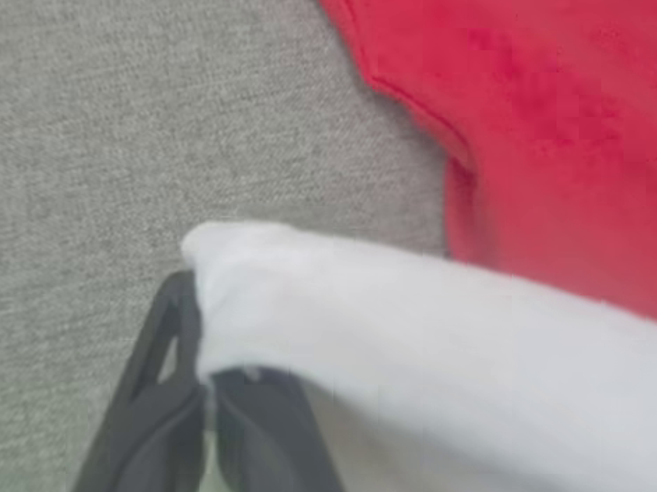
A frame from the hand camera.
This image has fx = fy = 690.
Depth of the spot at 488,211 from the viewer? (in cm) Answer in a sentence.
In this image, the depth of the spot at 488,211 is roughly 14.1 cm.
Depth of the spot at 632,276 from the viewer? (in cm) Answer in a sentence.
In this image, the depth of the spot at 632,276 is roughly 13.7 cm.
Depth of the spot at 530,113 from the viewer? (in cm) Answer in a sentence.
In this image, the depth of the spot at 530,113 is roughly 15.5 cm.
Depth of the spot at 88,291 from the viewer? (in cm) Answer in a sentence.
In this image, the depth of the spot at 88,291 is roughly 12.8 cm.
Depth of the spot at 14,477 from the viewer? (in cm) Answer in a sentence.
In this image, the depth of the spot at 14,477 is roughly 11.1 cm.
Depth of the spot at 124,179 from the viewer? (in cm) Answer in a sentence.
In this image, the depth of the spot at 124,179 is roughly 14.2 cm.
